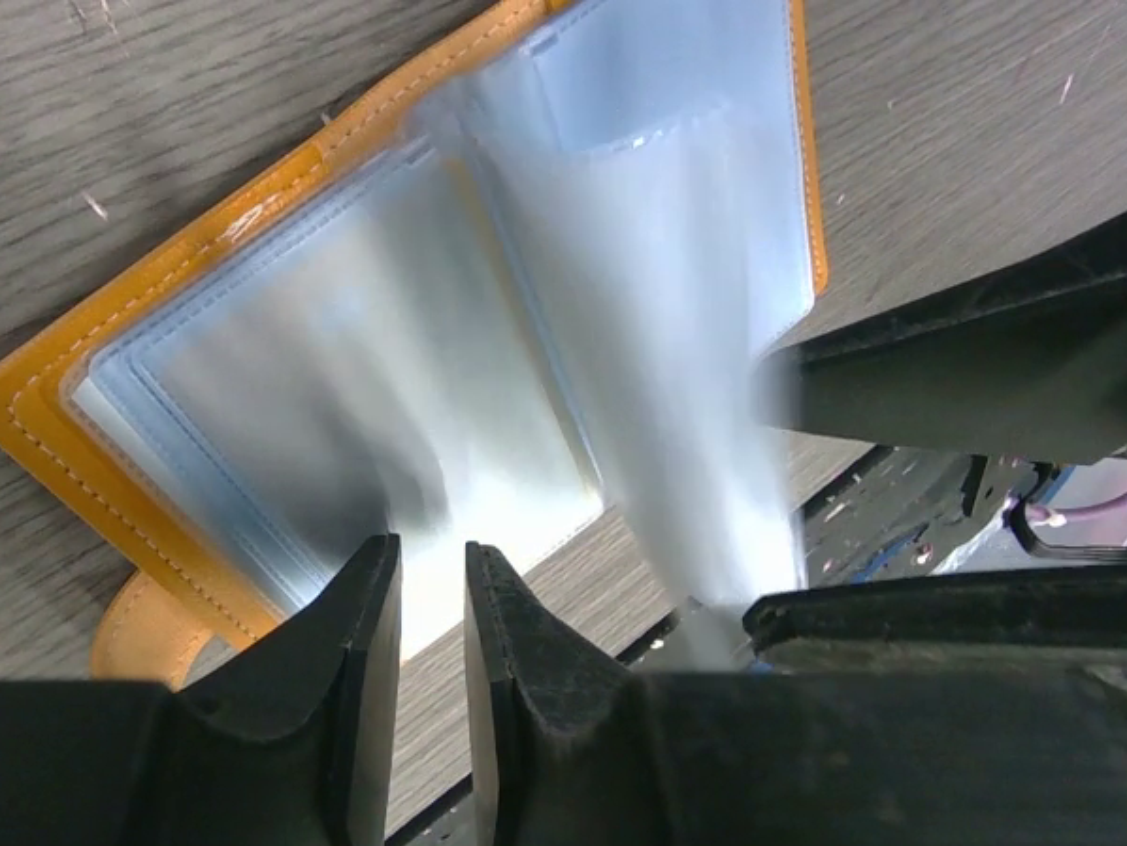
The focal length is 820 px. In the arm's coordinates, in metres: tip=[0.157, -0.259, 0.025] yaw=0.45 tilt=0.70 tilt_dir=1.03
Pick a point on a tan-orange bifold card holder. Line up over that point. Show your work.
Tan-orange bifold card holder: pixel (291, 396)
Where the gripper would land: (410, 541)
Error right in the image ≈ -0.020 m
Error up in the image ≈ 0.035 m
Image right, in the arm's axes = (cos(yaw), sin(yaw)) = (cos(0.45), sin(0.45)) = (0.900, 0.435)
Image up, in the arm's axes = (-sin(yaw), cos(yaw)) = (-0.435, 0.900)
Move = error right × image right + error up × image up = -0.020 × (0.900, 0.435) + 0.035 × (-0.435, 0.900) = (-0.033, 0.023) m
New position = tip + move = (0.157, -0.259) + (-0.033, 0.023) = (0.124, -0.236) m
Length of the move = √((-0.033)² + 0.023²) = 0.040 m
Lined up already (within 0.02 m)? 0.040 ≥ 0.02, so no
